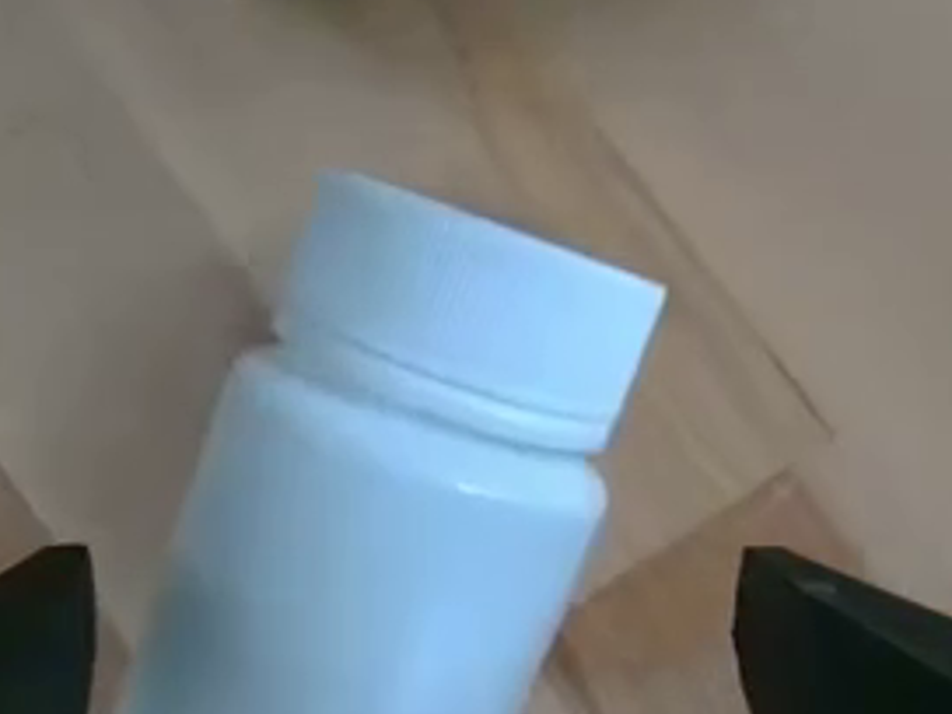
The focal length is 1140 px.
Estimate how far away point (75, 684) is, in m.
0.099
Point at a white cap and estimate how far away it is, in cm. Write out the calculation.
Pixel: (470, 302)
Edge pixels: (300, 244), (634, 369)
Size in pixels = sqrt((634 - 300)^2 + (369 - 244)^2) = 357 px
Real size: about 3.2 cm
Distance from the camera = focal length * real size / size in pixels = 1140 * 3.2 / 357 = 10.2 cm
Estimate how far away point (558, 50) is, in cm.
12.3
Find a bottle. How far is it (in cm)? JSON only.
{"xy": [393, 498], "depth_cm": 9.8}
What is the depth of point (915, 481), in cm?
11.8
